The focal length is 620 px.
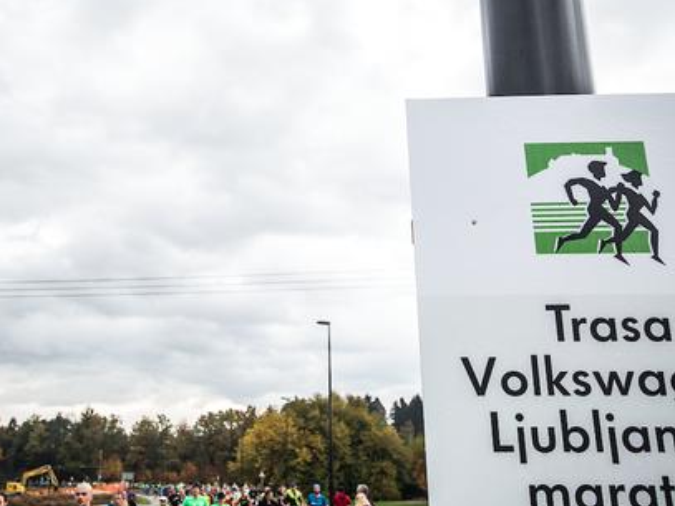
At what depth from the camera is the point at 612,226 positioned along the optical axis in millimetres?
1609

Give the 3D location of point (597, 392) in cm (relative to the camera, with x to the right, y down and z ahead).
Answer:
(61, 33, 150)

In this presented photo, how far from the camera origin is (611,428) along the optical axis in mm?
1469

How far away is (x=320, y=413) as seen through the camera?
238 feet

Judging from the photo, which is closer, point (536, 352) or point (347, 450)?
point (536, 352)

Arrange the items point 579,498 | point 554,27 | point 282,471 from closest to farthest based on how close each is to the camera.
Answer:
1. point 579,498
2. point 554,27
3. point 282,471

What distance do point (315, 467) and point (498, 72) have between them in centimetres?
6926

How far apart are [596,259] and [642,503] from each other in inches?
22.3

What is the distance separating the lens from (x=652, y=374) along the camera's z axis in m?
1.51

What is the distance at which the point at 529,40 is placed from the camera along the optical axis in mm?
1713

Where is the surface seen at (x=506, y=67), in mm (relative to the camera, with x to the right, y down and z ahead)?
(458, -505, 1719)

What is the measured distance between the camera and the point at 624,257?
1.58 metres

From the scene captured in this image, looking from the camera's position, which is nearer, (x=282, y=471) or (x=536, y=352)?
(x=536, y=352)

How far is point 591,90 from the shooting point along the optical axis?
5.67 ft

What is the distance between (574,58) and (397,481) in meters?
80.2

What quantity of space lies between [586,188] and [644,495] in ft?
2.41

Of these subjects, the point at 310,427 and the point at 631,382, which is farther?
the point at 310,427

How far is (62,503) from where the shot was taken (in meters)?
48.6

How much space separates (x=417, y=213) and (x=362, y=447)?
76.7 meters

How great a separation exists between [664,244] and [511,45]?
0.66m

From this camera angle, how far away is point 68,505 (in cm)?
4934

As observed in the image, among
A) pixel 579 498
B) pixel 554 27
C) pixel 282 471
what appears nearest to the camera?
pixel 579 498

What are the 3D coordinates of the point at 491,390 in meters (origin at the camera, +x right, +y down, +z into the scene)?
(0.36, 0.33, 1.49)
